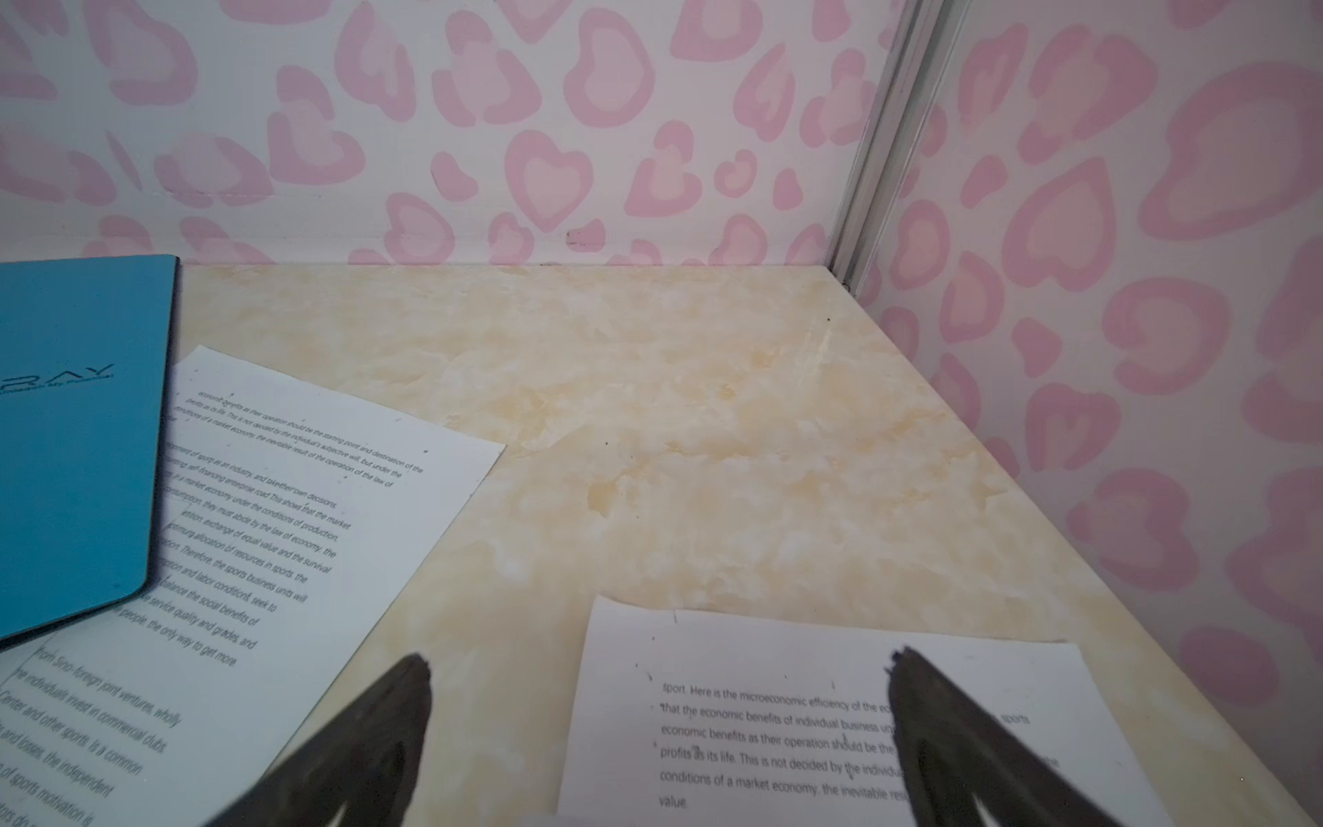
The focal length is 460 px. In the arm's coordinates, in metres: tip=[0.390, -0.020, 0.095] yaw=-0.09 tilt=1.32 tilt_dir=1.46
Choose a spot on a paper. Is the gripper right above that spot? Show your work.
Paper: at (154, 704)
Spot straight below the gripper: (635, 793)
Gap right in the image ≈ -0.165 m
Gap up in the image ≈ 0.021 m
Image right, in the arm's axes = (cos(yaw), sin(yaw)) = (cos(-0.09), sin(-0.09)) = (0.996, -0.090)
Image up, in the arm's axes = (-sin(yaw), cos(yaw)) = (0.090, 0.996)
Move = gap right × image right + gap up × image up = -0.165 × (0.996, -0.090) + 0.021 × (0.090, 0.996) = (-0.162, 0.036) m
Target = tip + move = (0.390, -0.020) + (-0.162, 0.036) = (0.228, 0.016) m
Distance to move = √((-0.162)² + 0.036²) = 0.166 m
Lined up (within 0.02 m)? 0.166 ≥ 0.02, so no
